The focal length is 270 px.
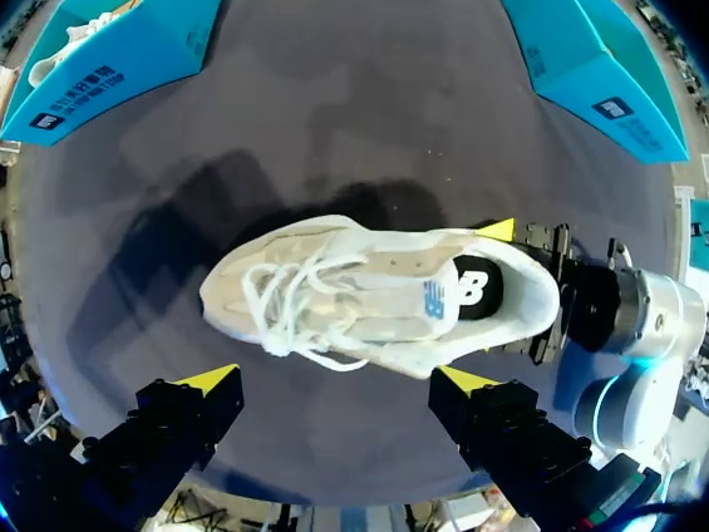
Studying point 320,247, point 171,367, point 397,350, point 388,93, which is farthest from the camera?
point 171,367

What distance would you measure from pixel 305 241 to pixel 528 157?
26.8cm

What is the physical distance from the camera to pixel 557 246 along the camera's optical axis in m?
0.19

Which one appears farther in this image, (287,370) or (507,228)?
(287,370)

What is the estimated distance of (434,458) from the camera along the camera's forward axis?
0.988 ft

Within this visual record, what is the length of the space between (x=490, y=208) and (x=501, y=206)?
0.02 metres

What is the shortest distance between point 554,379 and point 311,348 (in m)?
0.38

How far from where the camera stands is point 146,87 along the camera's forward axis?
0.19 meters

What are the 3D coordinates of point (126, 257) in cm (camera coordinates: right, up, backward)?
(-27.4, 1.1, -23.2)

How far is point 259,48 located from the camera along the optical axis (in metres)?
0.20

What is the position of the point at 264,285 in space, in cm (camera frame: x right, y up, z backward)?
(-6.1, -1.3, -17.3)

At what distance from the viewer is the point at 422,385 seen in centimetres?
27.6

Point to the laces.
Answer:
(284, 303)

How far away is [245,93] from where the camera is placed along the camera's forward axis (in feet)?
0.70

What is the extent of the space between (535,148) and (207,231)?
1.243 feet

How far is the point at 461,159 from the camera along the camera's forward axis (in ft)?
0.79

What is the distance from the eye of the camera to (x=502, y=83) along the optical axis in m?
0.23

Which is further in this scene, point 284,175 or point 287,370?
point 287,370
